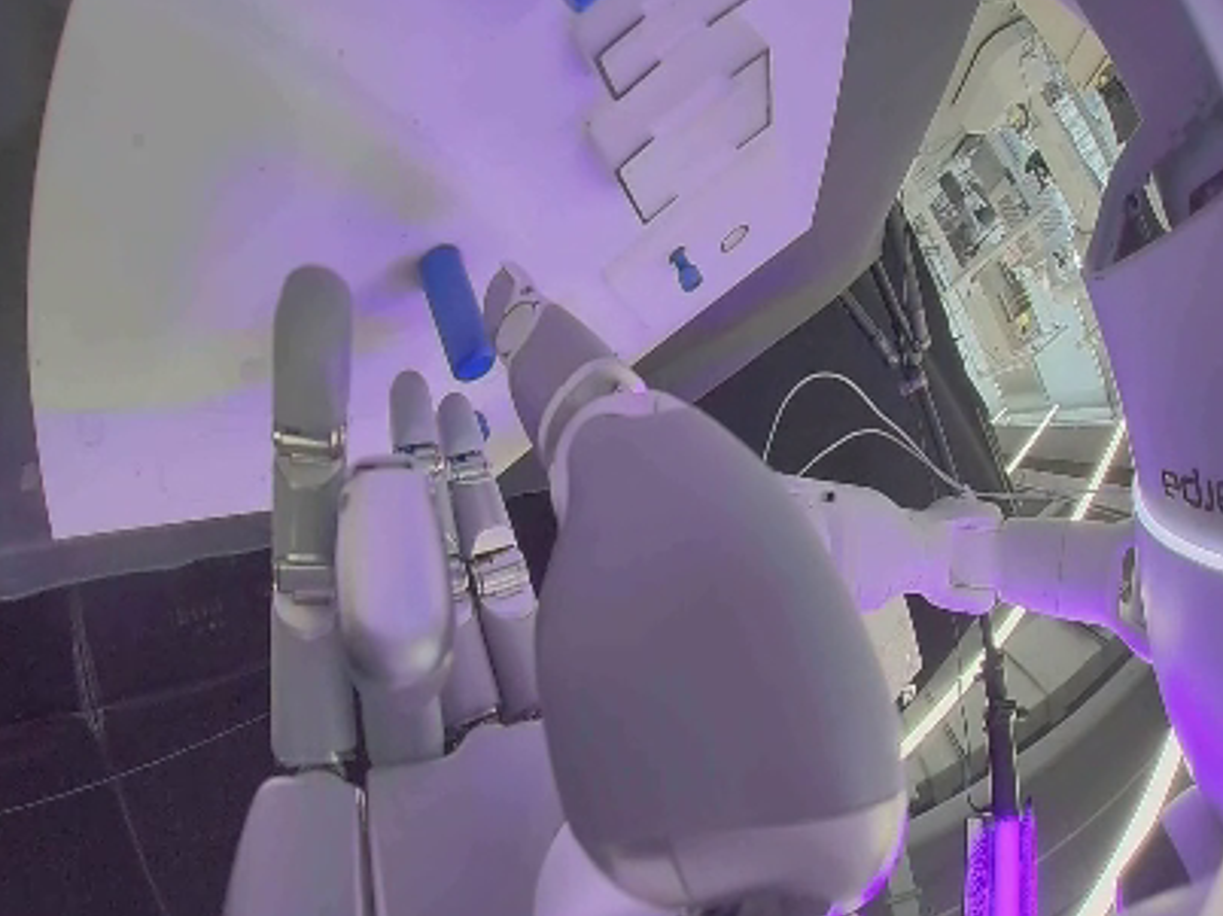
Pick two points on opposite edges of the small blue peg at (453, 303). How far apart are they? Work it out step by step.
Actual size: about 4.4 cm
Endpoints: (434, 246), (478, 379)
Apparent size = sqrt((478 - 434)^2 + (379 - 246)^2) = 140 px
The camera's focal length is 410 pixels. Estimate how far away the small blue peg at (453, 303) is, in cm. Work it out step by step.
Distance = focal length * actual size / apparent size = 410 * 4.4 / 140 = 12.9 cm
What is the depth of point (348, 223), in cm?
11.0
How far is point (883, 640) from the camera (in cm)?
98.5
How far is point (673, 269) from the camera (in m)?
0.25
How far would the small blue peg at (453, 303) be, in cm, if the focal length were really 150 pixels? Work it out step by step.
Distance = focal length * actual size / apparent size = 150 * 4.4 / 140 = 4.7 cm
